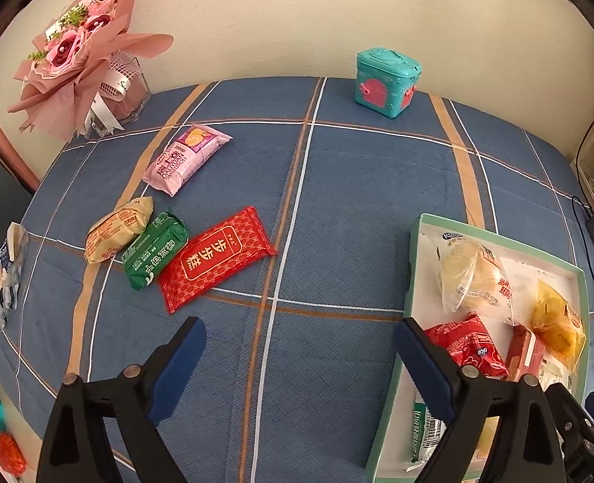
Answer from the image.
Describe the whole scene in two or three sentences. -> A table covered with a blue checked cloth holds several wrapped packets on the left and a shallow green-rimmed box with more packets on the right. A pink-wrapped bouquet and a small teal lidded bin stand near the wall at the back. Dark gripper fingers with blue pads reach in from the bottom edge.
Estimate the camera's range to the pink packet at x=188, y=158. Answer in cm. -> around 25.1 cm
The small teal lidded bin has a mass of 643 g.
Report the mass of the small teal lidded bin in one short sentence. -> The small teal lidded bin has a mass of 643 g.
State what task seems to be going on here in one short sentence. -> Small wrapped packets seem to be getting sorted between the table and a shallow box.
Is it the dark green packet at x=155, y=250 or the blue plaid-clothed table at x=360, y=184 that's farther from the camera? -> the blue plaid-clothed table
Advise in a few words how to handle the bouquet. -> Lift gently without crushing the wrapping.
